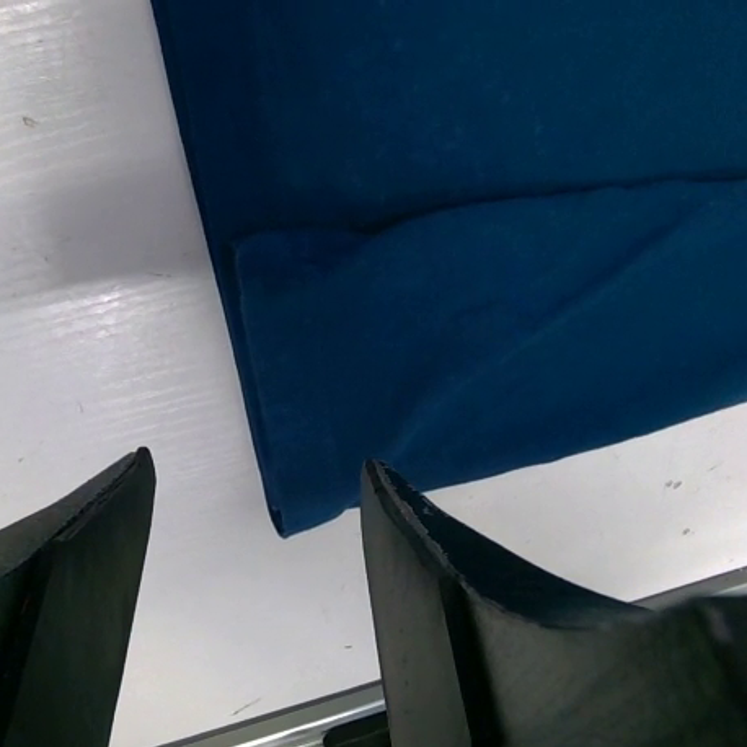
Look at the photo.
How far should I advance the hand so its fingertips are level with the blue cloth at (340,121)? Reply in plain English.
Ignoring sideways offset, the blue cloth at (340,121) is ahead of the fingertips along the gripper's axis by 10.7 centimetres.
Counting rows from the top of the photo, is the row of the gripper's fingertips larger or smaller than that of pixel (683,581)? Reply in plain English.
The row number is smaller for the gripper's fingertips.
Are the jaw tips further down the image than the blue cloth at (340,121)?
Yes.
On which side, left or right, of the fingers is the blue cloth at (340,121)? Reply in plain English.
To line up with the blue cloth at (340,121), the gripper must shift right.
